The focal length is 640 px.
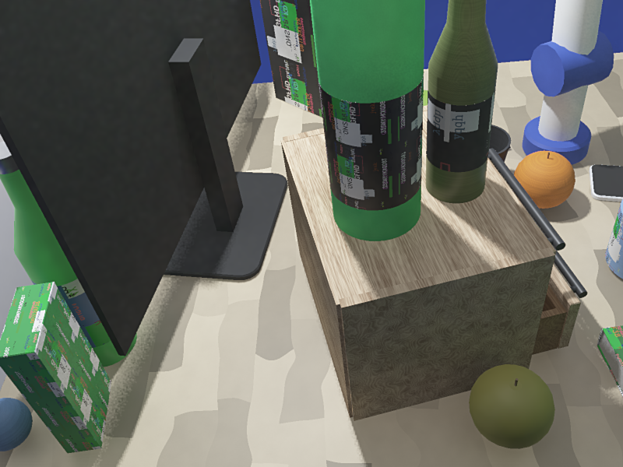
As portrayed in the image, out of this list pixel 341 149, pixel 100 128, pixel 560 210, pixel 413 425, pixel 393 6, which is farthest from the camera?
pixel 560 210

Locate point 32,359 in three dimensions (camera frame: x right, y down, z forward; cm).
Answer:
(-25.4, 11.5, 58.1)

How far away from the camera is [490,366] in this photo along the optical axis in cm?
67.9

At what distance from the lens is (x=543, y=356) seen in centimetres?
72.5

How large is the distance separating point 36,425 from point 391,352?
0.419m

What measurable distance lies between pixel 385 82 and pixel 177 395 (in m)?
0.444

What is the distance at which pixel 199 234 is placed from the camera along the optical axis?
91.6 cm

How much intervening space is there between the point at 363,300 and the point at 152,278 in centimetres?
28.0

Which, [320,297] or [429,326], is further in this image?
[320,297]

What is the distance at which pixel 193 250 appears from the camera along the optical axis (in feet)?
2.933

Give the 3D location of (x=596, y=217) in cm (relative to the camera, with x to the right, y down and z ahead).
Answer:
(38.9, -2.2, 87.2)

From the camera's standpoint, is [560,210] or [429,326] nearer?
[429,326]

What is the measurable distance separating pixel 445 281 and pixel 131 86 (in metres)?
0.370

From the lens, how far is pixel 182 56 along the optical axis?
2.417ft

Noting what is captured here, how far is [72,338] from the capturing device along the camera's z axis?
661mm

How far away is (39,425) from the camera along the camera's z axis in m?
0.728

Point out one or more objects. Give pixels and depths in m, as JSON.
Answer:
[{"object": "monitor", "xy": [136, 142], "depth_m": 0.671}, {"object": "box", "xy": [55, 366], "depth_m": 0.612}]

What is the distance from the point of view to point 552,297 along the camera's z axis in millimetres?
689
